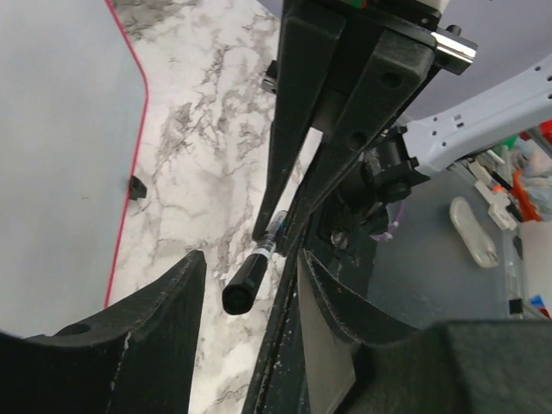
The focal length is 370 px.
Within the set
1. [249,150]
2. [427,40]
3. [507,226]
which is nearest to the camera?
[427,40]

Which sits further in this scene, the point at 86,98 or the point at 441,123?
the point at 441,123

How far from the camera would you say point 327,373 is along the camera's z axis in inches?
2.46

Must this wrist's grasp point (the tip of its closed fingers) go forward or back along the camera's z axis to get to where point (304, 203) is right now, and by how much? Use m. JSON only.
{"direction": "forward", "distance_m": 0.040}

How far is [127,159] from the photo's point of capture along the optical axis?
0.381 m

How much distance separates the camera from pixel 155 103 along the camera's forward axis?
470 mm

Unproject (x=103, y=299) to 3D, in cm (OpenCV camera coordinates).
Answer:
(-14.8, 7.9, 31.5)

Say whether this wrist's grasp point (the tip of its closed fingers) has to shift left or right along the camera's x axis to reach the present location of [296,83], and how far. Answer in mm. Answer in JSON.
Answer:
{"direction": "right", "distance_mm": 19}

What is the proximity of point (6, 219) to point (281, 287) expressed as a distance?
1.085 ft

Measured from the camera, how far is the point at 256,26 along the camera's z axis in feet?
2.102

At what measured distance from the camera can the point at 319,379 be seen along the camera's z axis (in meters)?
0.074

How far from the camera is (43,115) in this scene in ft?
0.839

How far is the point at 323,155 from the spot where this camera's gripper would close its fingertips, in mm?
62

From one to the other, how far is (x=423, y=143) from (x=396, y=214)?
0.208 meters

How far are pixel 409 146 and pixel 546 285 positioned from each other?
2015 millimetres

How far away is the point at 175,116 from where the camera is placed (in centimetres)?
47.9

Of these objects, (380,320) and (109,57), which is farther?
(109,57)

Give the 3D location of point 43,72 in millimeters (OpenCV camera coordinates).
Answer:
(-164, -94, 258)

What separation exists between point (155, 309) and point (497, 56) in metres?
0.781

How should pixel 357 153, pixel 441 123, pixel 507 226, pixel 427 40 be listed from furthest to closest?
pixel 507 226 > pixel 441 123 > pixel 357 153 > pixel 427 40

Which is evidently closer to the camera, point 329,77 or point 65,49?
point 329,77

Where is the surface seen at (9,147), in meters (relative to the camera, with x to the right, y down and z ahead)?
(-0.158, -0.035, 0.216)

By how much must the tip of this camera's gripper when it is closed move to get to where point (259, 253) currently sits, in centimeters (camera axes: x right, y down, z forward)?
(0.2, 0.1, 2.6)

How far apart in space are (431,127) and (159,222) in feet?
1.161

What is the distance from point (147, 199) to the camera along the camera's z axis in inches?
16.43

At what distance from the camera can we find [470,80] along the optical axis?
2.372 feet

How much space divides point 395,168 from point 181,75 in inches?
12.37
